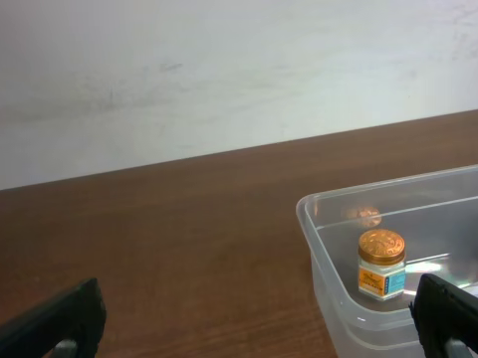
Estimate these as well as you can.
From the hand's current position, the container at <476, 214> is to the right.
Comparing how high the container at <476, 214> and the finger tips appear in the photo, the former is higher.
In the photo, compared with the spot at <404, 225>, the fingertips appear lower.
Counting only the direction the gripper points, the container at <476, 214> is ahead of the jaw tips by 19.9 centimeters.
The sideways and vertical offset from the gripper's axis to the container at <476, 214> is 21.2 centimeters right and 9.7 centimeters down.
